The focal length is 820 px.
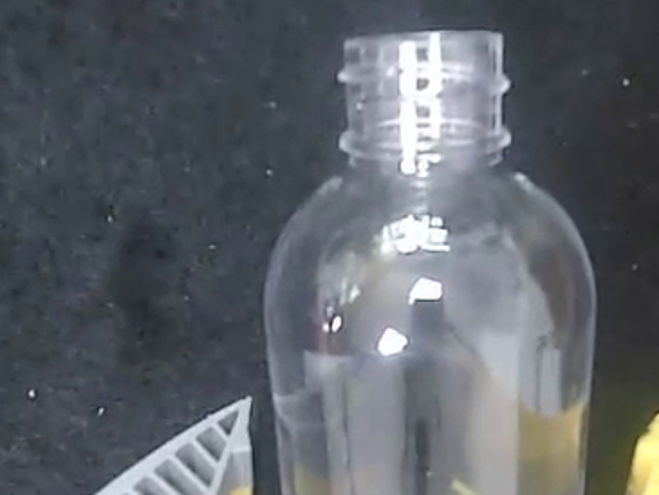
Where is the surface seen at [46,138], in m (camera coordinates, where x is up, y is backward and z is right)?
(0.016, -0.123, -0.041)

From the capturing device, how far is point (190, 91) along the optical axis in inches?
4.73

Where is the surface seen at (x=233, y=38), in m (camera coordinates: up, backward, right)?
(0.029, -0.118, -0.013)

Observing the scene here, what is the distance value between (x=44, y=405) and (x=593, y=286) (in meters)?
0.090

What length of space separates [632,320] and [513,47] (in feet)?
0.151

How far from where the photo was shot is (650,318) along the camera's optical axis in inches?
5.02

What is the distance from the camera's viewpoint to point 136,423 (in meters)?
0.136

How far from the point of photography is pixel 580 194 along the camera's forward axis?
122 mm

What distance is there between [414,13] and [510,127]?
2.1 centimetres

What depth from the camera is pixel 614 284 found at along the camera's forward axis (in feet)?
0.414

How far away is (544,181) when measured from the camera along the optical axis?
122 mm

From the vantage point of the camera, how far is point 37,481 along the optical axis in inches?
5.48

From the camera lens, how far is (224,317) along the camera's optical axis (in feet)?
0.426

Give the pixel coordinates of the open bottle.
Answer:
(426, 429)
